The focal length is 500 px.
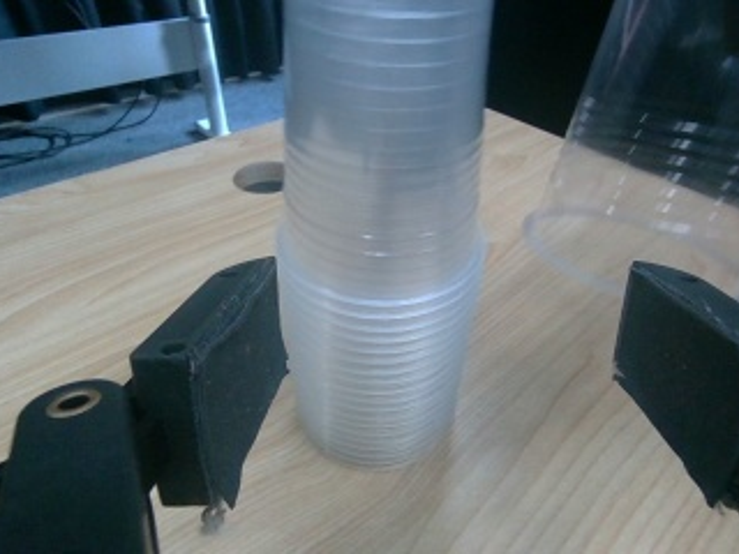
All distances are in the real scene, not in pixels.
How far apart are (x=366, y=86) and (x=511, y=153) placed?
13.26 inches

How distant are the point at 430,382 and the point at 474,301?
32 millimetres

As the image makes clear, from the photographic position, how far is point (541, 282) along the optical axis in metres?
0.294

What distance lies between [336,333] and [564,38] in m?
1.284

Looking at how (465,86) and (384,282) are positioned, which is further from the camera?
(384,282)

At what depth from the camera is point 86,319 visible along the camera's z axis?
267 mm

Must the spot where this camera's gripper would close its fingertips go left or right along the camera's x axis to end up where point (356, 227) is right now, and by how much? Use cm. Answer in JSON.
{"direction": "left", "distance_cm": 2.1}

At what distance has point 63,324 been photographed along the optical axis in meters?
0.264

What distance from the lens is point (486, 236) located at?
1.081 feet

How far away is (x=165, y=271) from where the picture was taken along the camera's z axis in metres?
0.298

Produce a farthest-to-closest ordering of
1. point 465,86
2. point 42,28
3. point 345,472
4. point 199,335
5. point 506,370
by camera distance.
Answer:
point 42,28, point 506,370, point 345,472, point 465,86, point 199,335

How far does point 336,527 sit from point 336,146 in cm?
13.7

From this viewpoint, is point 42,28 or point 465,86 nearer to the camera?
point 465,86

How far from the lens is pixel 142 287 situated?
28.7 centimetres

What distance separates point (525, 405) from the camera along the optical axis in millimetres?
226

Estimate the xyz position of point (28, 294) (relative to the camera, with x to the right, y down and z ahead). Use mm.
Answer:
(-183, 9, 282)

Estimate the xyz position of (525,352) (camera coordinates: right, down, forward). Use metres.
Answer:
(0.080, 0.038, 0.251)

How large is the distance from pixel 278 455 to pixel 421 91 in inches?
6.11

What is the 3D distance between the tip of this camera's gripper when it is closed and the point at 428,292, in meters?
0.039

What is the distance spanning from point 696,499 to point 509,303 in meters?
0.127

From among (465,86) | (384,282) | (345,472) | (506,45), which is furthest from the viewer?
(506,45)

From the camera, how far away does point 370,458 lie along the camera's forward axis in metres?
0.198

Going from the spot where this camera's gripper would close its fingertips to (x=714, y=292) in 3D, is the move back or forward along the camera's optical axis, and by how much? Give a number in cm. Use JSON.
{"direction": "back", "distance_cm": 3.0}

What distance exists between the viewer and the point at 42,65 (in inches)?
54.77

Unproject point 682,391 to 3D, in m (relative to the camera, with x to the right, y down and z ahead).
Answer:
(0.053, 0.019, 0.080)

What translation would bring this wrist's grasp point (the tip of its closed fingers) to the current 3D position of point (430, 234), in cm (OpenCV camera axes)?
(0.0, -2.0, 2.9)

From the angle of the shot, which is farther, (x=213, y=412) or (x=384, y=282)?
(x=384, y=282)
